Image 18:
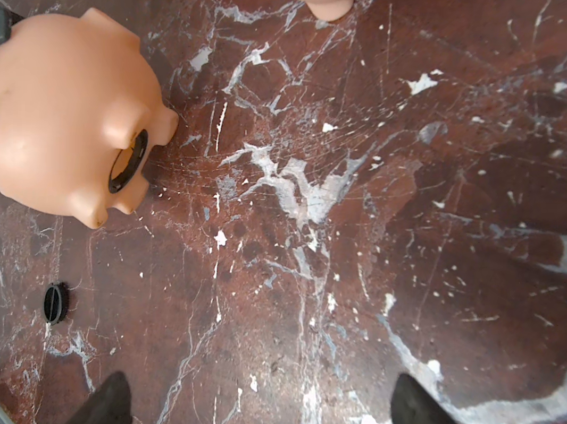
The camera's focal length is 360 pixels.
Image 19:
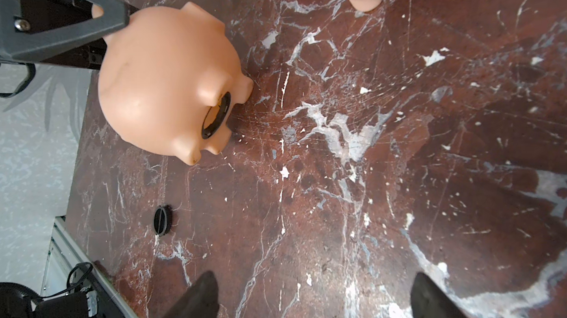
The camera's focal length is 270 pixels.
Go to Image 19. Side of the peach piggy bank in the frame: left.
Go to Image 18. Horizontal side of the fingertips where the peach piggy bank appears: left
